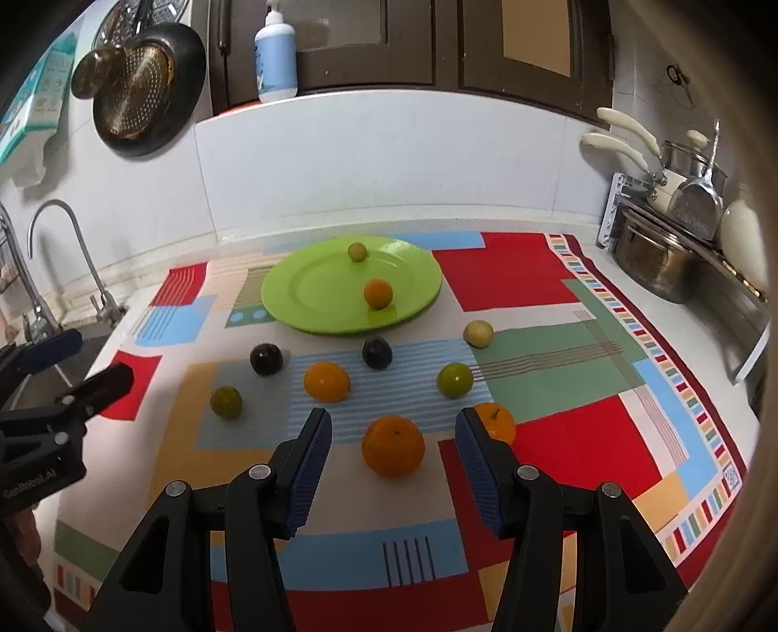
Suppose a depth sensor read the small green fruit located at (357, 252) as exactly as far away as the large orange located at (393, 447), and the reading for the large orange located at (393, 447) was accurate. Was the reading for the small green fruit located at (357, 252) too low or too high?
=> Too low.
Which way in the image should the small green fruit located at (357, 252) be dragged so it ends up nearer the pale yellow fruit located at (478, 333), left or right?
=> Right.
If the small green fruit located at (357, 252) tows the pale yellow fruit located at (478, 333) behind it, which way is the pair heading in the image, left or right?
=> Left.
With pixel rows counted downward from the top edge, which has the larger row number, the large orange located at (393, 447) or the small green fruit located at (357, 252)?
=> The large orange.
